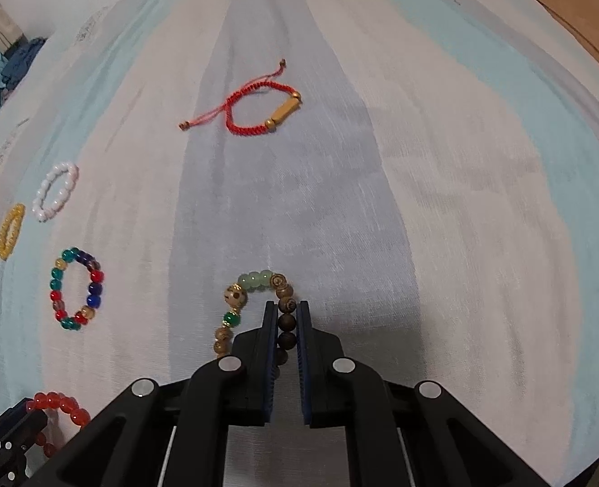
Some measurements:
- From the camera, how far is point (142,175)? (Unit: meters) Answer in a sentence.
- The range from the camera to point (142,175) is 0.196 meters.
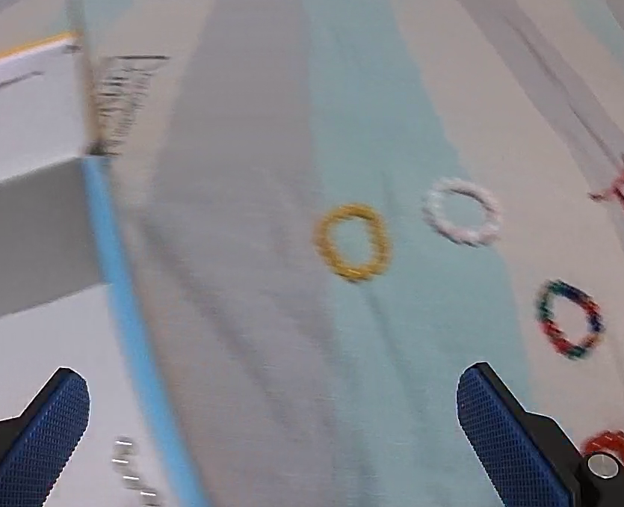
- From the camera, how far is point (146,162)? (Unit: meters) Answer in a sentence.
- The range from the camera to point (146,162) is 0.403 meters.
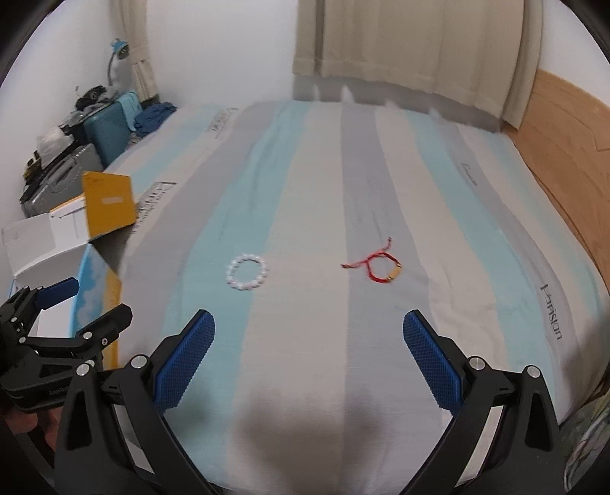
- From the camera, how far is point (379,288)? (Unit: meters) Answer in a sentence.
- The range from the camera to point (379,288) is 0.370 meters.
